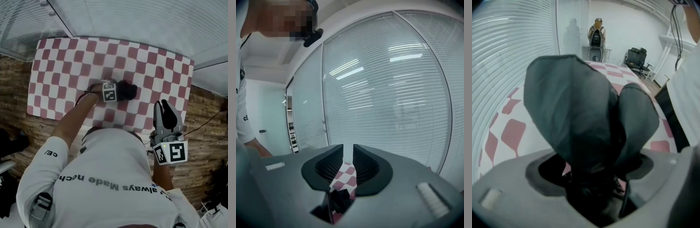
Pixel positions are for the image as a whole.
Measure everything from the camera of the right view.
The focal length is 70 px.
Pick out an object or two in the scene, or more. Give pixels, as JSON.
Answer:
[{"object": "umbrella", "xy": [591, 196]}]

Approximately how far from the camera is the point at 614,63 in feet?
7.440

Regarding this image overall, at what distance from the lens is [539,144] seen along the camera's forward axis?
11.6cm

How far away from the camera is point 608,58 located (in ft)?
6.837

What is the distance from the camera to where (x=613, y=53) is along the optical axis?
77.19 inches

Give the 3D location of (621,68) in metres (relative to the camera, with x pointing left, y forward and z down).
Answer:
(-0.255, 0.402, -0.336)

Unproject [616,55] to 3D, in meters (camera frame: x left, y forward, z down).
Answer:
(-1.184, 1.981, -2.318)

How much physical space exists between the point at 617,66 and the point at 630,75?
0.145 m

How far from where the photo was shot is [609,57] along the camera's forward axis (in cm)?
210.7

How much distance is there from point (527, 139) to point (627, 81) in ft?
1.452

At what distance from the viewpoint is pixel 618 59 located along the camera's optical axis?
210.3 cm

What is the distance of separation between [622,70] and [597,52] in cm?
176.2

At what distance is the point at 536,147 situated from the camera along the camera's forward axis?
11.3 centimetres

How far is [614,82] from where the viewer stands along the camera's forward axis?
0.870 ft
